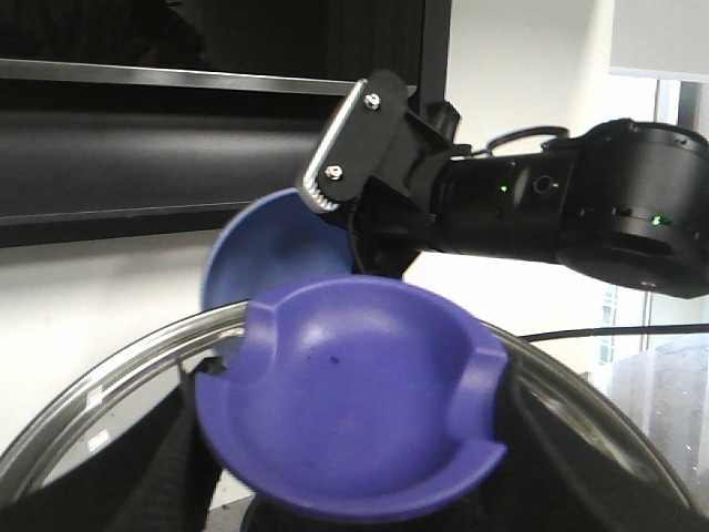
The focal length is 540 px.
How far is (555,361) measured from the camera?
0.174 meters

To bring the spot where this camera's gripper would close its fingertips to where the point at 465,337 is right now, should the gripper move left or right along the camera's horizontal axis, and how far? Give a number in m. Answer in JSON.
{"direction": "right", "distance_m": 0.023}

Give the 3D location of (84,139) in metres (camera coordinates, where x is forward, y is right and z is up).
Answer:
(0.429, -0.211, 0.082)

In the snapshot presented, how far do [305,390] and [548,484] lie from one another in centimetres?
4.6

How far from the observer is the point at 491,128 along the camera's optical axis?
2.267 ft

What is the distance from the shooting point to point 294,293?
119 mm

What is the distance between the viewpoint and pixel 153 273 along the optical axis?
514mm

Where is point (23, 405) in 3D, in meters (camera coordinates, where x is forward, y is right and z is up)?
(0.473, -0.284, -0.138)

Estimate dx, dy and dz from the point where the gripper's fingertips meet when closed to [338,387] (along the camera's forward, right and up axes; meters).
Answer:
(-0.009, -0.003, 0.005)

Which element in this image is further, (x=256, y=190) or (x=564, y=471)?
(x=256, y=190)

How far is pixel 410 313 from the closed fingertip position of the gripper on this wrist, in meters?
0.022

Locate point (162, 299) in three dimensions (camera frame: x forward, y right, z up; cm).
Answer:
(52.2, -18.3, -5.3)

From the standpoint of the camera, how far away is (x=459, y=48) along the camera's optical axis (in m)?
0.650

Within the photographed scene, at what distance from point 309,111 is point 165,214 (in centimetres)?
17.6

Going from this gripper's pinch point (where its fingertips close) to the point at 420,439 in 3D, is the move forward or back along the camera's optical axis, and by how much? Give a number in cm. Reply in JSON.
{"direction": "back", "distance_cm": 2.0}

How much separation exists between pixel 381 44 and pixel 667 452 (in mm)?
588

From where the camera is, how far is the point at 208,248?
21.24 inches

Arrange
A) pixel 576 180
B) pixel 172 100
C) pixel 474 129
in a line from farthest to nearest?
1. pixel 474 129
2. pixel 172 100
3. pixel 576 180

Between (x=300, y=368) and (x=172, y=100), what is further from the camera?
(x=172, y=100)

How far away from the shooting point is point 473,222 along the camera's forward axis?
280 mm

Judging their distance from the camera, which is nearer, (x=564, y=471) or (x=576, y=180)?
(x=564, y=471)

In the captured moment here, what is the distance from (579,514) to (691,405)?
85.1 cm

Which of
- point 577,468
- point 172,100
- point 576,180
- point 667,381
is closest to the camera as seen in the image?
point 577,468

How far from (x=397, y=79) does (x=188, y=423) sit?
0.709 feet

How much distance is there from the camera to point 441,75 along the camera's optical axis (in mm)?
551

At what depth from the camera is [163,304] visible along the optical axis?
52.3 centimetres

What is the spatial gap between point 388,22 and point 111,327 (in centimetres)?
38.3
